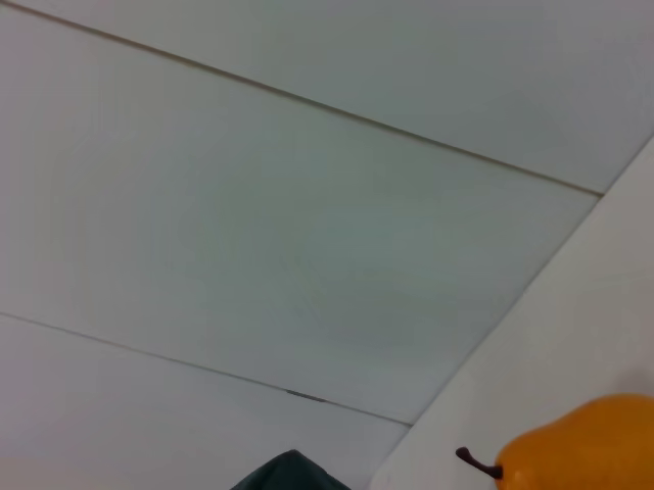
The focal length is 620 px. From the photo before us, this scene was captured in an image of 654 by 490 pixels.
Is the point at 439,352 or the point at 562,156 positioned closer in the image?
the point at 562,156

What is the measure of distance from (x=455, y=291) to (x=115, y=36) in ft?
1.003

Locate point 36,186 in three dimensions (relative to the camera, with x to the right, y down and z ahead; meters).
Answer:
(-0.224, -0.046, 0.469)

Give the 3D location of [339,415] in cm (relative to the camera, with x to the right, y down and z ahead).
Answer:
(0.6, 18.2, 66.6)

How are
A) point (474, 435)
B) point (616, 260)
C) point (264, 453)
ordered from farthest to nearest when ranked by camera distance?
point (264, 453), point (474, 435), point (616, 260)

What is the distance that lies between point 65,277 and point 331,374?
0.261 meters

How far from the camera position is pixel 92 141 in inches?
16.96

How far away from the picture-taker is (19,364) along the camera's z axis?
685 millimetres

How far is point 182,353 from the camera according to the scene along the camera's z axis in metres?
0.619

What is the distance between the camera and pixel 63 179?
0.460 m

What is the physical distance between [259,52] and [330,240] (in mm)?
159

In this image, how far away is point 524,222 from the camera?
43.6cm

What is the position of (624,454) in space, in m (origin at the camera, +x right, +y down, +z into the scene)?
(0.114, 0.081, 0.245)

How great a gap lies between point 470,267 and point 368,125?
0.492 ft

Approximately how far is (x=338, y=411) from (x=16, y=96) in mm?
428

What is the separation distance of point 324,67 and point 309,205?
112 mm

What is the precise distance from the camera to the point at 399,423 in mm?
658

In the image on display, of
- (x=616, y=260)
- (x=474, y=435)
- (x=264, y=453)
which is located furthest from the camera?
(x=264, y=453)

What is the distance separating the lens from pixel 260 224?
18.48 inches

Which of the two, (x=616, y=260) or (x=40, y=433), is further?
(x=40, y=433)

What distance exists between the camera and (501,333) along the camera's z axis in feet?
1.669

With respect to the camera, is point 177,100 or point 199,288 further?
point 199,288

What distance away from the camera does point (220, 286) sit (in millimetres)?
530
